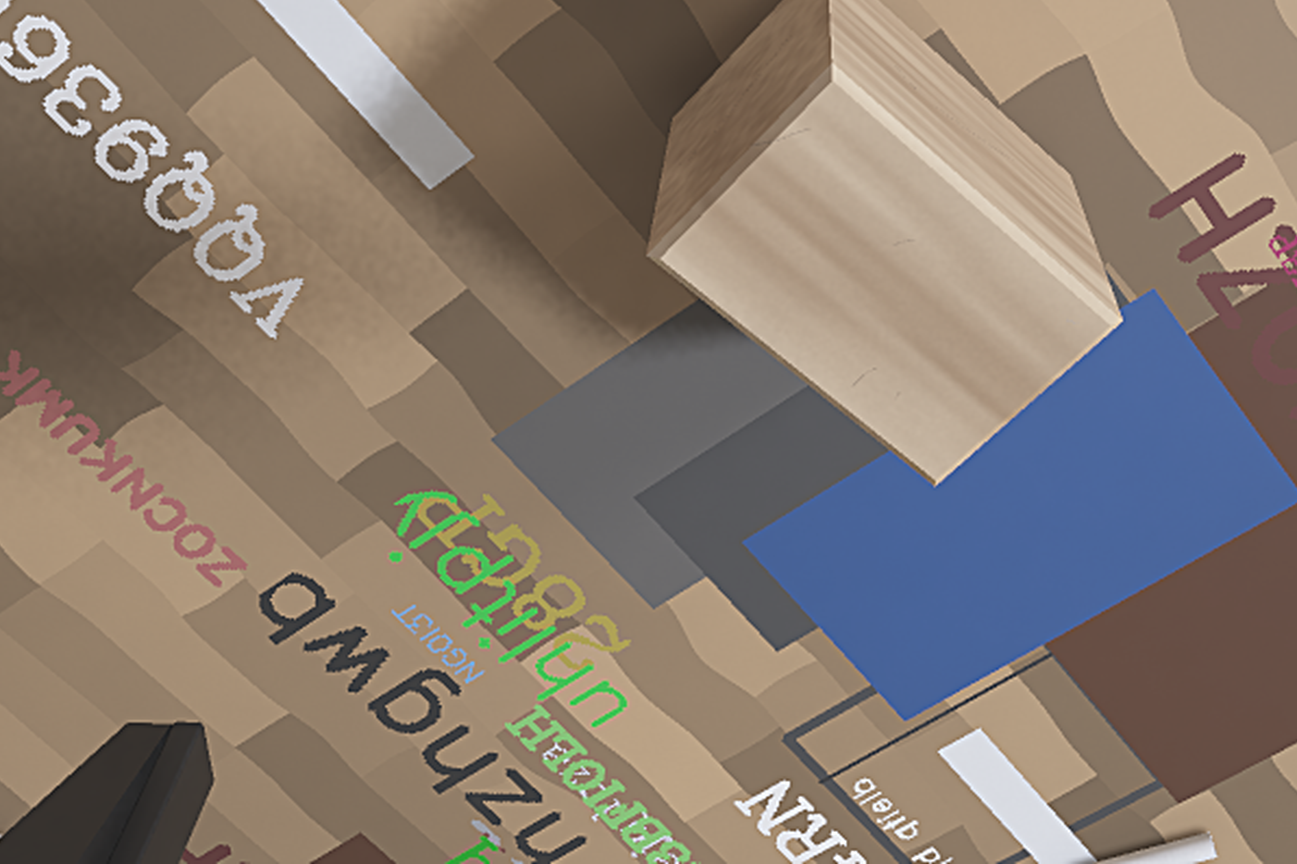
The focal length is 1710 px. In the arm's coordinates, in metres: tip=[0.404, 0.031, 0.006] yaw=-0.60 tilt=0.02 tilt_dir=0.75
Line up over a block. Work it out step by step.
Block: at (880, 227)
Spot straight below the gripper: (881, 316)
Offset right in the image ≈ -0.001 m
Offset up in the image ≈ 0.010 m
Image right, in the arm's axes = (cos(yaw), sin(yaw)) = (cos(-0.60), sin(-0.60)) = (0.825, -0.565)
Image up, in the arm's axes = (-sin(yaw), cos(yaw)) = (0.565, 0.825)
Move = offset right × image right + offset up × image up = -0.001 × (0.825, -0.565) + 0.010 × (0.565, 0.825) = (0.005, 0.009) m
New position = tip + move = (0.404, 0.031) + (0.005, 0.009) = (0.409, 0.040) m
Distance to move = √(0.005² + 0.009²) = 0.010 m
Lined up before the move (within 0.02 m)? 0.010 < 0.02, so yes
